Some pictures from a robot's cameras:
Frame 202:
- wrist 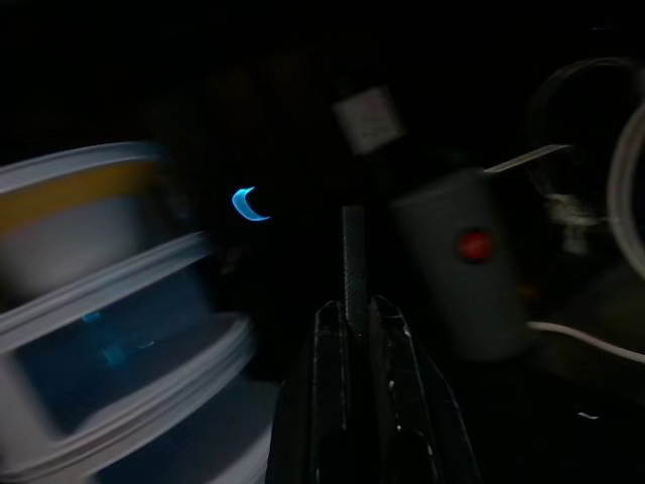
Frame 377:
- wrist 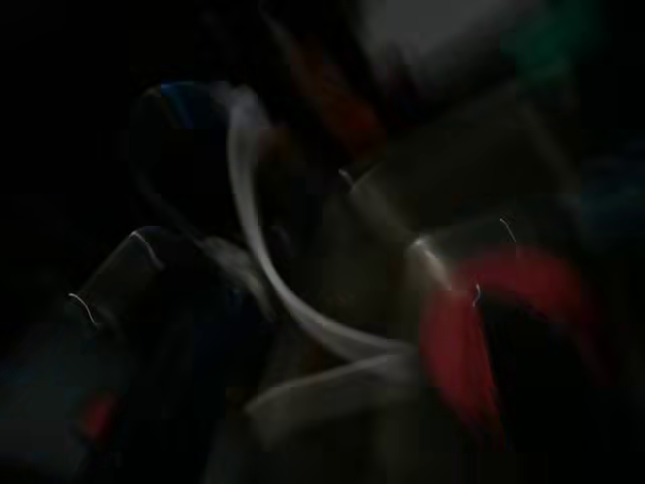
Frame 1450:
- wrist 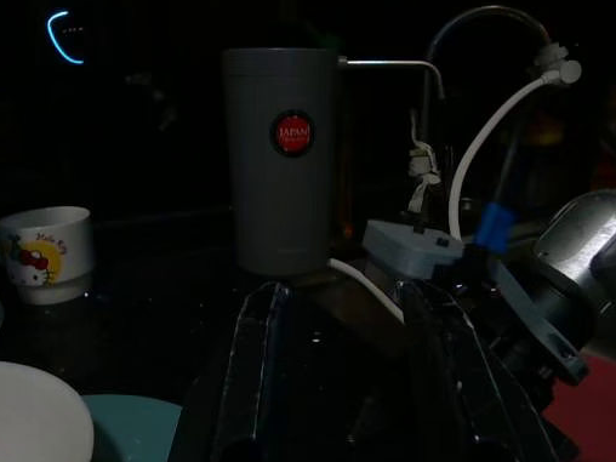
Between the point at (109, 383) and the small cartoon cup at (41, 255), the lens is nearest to the point at (109, 383).
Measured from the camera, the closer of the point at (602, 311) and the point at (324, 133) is the point at (602, 311).
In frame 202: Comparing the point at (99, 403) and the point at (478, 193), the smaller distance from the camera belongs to the point at (99, 403).
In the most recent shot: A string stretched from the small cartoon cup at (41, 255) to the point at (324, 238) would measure 11.5 inches.
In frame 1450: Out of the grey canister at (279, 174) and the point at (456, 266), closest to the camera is the point at (456, 266).
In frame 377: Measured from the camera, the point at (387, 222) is 24.2 inches away.
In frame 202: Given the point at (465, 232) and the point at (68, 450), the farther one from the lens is the point at (465, 232).
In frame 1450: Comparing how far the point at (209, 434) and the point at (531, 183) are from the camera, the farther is the point at (531, 183).
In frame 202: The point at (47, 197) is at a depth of 12.0 inches.
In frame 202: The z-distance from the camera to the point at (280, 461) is 2.6 inches.
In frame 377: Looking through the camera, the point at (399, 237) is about 23.8 inches away.
